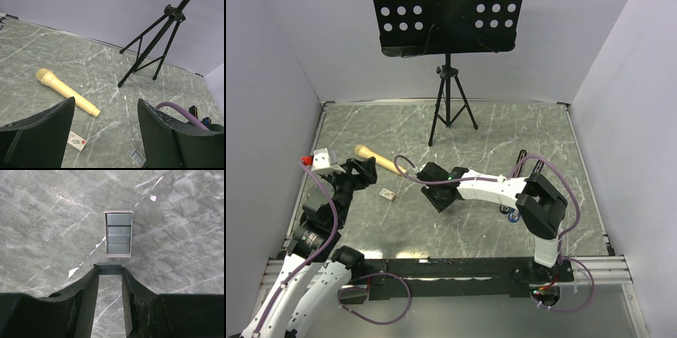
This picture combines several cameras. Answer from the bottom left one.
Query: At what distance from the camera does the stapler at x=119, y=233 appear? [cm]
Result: 16.4 cm
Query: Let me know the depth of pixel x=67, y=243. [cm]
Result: 17.3 cm
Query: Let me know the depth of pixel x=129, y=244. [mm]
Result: 172 mm
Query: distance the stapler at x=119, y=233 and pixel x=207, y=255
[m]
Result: 0.120 m
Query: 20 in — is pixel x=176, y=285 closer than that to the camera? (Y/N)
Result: Y
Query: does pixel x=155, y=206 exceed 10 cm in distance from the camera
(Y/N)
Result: Y
